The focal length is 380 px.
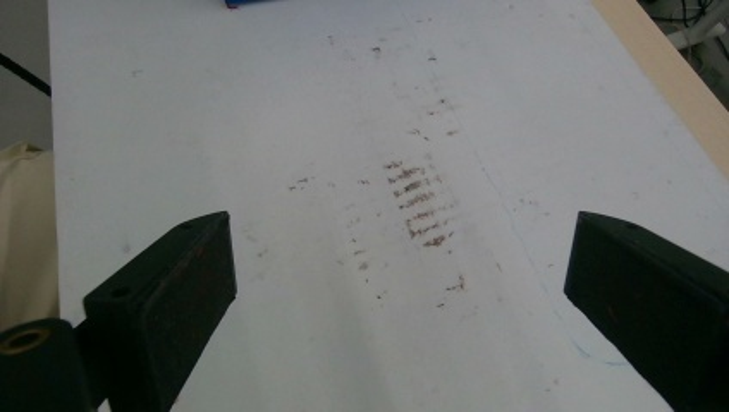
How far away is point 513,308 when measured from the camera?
25.3 cm

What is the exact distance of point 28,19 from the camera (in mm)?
1121

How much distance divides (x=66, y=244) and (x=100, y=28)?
19.1 centimetres

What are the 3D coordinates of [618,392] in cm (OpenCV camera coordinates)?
(16.3, 12.0, 23.8)

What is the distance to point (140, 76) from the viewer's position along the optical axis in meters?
0.296

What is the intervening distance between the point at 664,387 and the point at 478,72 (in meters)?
0.307

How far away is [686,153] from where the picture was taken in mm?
324

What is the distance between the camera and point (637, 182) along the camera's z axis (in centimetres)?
30.6

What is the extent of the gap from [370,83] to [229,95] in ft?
0.378

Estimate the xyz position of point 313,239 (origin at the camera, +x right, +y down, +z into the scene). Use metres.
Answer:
(-0.035, 0.023, 0.258)

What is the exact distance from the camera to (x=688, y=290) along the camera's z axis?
0.065 meters

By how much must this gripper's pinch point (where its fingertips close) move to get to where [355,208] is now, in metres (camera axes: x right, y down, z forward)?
(-0.015, -0.004, 0.157)

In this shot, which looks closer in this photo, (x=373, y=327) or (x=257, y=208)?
(x=373, y=327)

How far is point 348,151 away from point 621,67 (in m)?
0.284

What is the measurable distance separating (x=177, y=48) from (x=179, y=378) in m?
0.316

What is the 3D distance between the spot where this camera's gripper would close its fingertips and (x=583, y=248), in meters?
0.050

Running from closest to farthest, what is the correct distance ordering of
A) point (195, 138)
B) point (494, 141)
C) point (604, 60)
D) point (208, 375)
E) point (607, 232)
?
point (607, 232), point (208, 375), point (195, 138), point (494, 141), point (604, 60)

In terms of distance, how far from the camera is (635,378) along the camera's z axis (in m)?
0.243

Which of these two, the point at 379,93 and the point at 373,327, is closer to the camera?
the point at 373,327

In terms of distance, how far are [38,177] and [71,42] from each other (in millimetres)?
161

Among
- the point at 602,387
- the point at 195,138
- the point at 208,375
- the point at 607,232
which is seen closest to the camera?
the point at 607,232

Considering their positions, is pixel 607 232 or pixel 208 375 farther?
pixel 208 375

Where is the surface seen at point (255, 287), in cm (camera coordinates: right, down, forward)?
(-7.0, 5.3, 24.1)

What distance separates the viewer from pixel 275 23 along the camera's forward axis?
33.2 centimetres

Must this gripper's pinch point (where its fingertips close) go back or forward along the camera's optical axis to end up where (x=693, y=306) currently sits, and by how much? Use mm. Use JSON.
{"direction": "back", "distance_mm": 48}

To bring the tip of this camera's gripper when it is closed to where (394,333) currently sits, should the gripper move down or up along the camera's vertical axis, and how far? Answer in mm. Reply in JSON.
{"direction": "down", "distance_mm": 75}

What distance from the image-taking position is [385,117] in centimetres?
30.4
